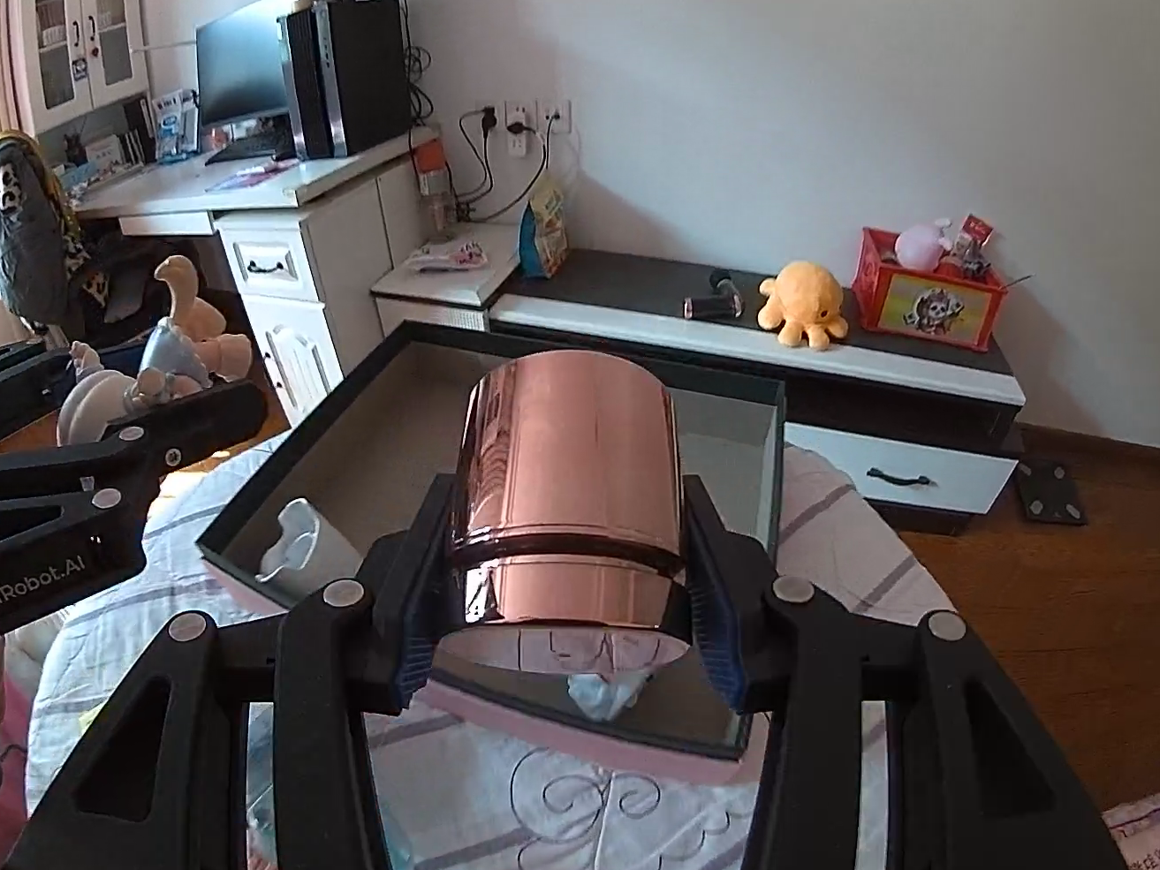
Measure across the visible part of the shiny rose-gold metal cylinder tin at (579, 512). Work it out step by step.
Real size ≈ 4.2 cm
Edges: (453, 510), (680, 514)
Apparent size = sqrt((680 - 453)^2 + (514 - 510)^2) = 227 px
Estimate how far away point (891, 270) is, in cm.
96.7
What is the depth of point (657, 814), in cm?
17.0
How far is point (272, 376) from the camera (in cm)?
128.4
